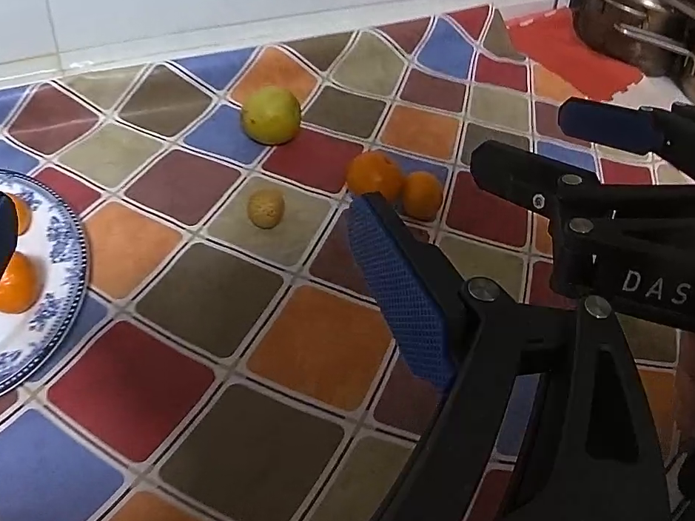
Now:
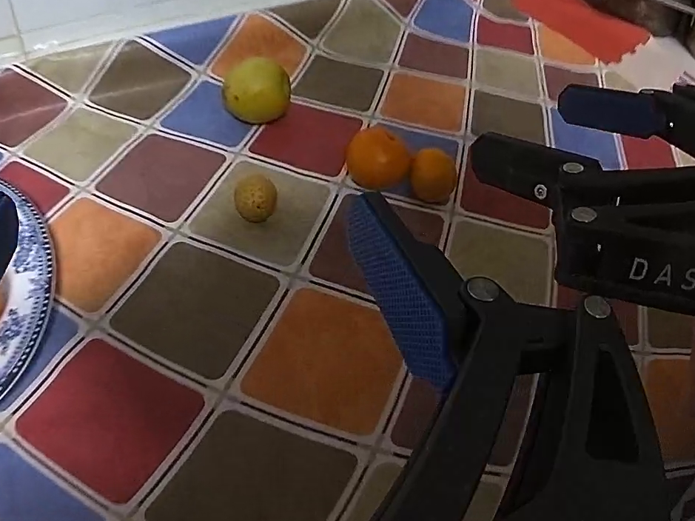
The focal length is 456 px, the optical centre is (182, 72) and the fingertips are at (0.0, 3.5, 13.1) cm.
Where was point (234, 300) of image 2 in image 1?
[243, 293]
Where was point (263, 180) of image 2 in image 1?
[273, 194]
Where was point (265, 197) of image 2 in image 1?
[275, 207]
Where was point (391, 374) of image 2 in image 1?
[379, 360]
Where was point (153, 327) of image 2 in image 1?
[173, 313]
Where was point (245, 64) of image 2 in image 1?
[261, 91]
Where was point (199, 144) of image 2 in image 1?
[218, 161]
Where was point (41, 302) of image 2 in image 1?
[75, 287]
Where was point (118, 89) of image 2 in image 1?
[146, 108]
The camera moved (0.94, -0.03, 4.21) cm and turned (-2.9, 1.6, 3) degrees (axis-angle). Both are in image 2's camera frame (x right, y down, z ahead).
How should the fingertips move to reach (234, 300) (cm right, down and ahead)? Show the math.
Same point in image 1: (243, 293)
Lens distortion: large, but it mostly cancels out here
With the camera's turn undone = (243, 293) rotated by (2.9, -1.6, -3) degrees = (239, 261)
Parallax in y = 261 − 300 = -39 px
Pixels from centre = 261 − 72 = 189 px
Depth = (focal length × move down − pixels from centre × move ahead) / parallax = (456 × (-0.03) − 189 × 4.21) / (-39) = (-13.68 − 795.69) / (-39) = -809.37 / (-39) = 20.8 cm
Right of the camera ≈ 2.6 cm
Down from the camera ≈ 11.5 cm
From the fingertips = (right, down, depth) − fingertips = (2.6, 11.5, 20.8) − (0.0, 3.5, 13.1) = (2.6, 8.0, 7.7) cm
Between the fingers? no
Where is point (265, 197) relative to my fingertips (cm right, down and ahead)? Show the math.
Same point in image 1: (275, 207)
Lens distortion: too large to triangulate
Depth ≈ 25.0 cm
Right of the camera ≈ 4.7 cm
Down from the camera ≈ 7.1 cm
From the fingertips = (right, down, depth) − fingertips = (4.7, 7.1, 25.0) − (0.0, 3.5, 13.1) = (4.7, 3.6, 11.9) cm
Between the fingers? no
